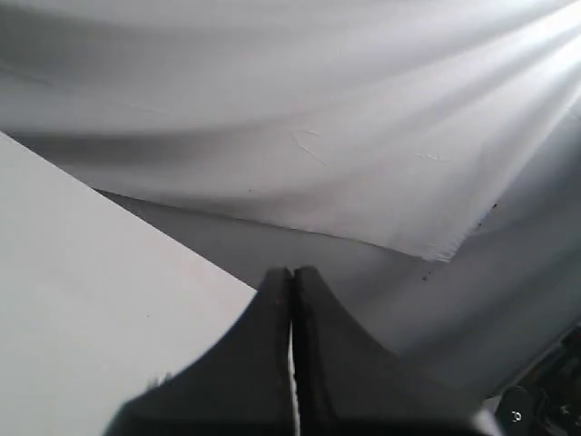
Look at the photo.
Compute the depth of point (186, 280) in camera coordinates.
64.6 centimeters

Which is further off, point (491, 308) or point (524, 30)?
point (491, 308)

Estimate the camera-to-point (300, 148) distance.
96.7 centimeters

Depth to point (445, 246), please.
108.5 centimeters

